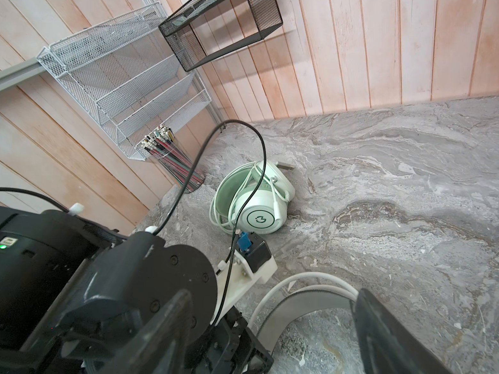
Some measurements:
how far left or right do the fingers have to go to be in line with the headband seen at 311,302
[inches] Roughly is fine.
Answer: Right: 2 in
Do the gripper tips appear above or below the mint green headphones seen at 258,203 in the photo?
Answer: Below
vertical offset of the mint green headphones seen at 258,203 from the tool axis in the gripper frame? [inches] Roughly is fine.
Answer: Down: 5 in
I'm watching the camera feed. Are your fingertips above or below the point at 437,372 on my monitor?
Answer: Above
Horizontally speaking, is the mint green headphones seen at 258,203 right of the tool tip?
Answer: Nope
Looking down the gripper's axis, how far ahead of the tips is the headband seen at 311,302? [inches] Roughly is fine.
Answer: 5 in
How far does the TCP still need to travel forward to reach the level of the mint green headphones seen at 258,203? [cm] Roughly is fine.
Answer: 25 cm
